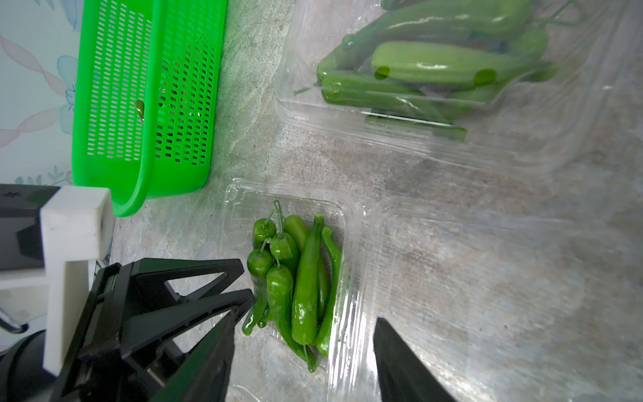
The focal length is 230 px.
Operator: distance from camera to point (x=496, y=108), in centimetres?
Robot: 15 cm
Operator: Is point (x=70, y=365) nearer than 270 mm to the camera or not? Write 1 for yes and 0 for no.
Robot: 1
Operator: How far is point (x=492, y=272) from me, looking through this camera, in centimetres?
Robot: 15 cm
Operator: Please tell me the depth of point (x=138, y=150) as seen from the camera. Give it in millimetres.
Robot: 413 mm
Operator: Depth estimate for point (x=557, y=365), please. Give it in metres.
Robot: 0.13 m
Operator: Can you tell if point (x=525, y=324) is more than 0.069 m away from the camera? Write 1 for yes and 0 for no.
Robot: 1
